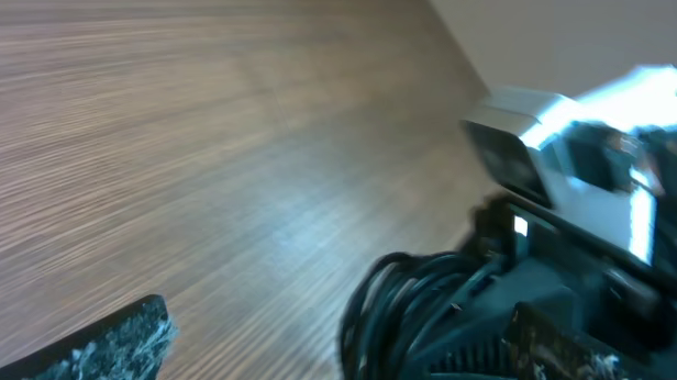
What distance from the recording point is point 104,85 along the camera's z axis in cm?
28.7

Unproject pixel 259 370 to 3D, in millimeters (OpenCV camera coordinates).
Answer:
(-61, 139, 274)

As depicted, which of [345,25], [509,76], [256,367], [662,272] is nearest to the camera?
[662,272]

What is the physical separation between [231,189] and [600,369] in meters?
0.29

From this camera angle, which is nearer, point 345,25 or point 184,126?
point 184,126

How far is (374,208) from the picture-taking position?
41.9cm

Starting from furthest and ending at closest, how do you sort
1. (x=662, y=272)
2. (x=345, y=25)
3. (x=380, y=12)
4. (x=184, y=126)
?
(x=380, y=12) > (x=345, y=25) > (x=184, y=126) > (x=662, y=272)

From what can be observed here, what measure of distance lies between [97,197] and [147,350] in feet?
0.70

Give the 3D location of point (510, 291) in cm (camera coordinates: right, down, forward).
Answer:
(6.8, 4.0, 14.0)

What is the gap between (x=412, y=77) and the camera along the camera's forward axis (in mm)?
599

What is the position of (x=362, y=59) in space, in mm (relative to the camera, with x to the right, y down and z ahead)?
(35, -192, 526)

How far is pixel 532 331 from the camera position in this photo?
8.4cm

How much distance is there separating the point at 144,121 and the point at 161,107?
0.069 ft

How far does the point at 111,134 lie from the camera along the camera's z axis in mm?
276

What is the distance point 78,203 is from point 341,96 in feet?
1.02

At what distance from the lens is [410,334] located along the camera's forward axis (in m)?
0.14

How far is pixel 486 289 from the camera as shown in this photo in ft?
0.47

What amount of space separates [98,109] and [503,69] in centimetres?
74.7

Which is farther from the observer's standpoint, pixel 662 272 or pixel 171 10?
pixel 171 10

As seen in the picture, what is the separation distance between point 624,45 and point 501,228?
690 mm

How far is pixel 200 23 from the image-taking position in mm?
370

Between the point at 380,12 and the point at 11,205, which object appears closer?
the point at 11,205

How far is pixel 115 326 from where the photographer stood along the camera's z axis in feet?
0.24
